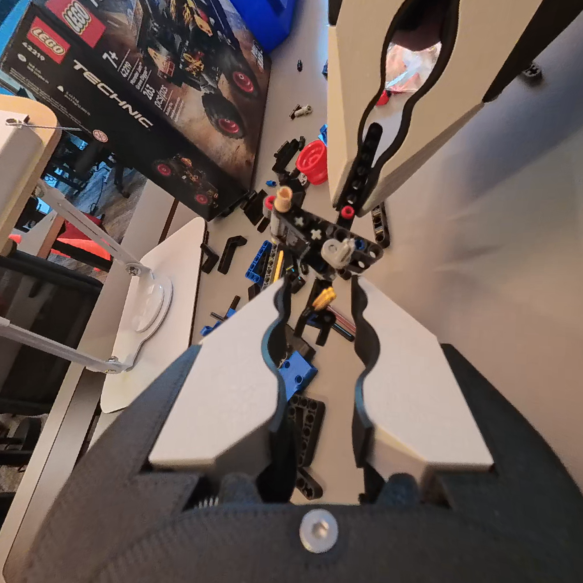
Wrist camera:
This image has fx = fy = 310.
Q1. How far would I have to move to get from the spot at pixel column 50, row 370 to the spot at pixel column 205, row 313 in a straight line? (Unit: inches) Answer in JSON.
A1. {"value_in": 47.3}

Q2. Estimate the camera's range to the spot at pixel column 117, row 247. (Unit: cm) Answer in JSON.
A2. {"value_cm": 41.3}

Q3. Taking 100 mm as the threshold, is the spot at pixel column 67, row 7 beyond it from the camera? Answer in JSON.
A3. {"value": true}

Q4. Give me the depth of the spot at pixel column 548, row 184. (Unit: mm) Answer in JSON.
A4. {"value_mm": 158}

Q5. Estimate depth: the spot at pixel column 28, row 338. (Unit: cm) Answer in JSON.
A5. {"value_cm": 29.5}

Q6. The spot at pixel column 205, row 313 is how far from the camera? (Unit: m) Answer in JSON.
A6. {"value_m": 0.329}

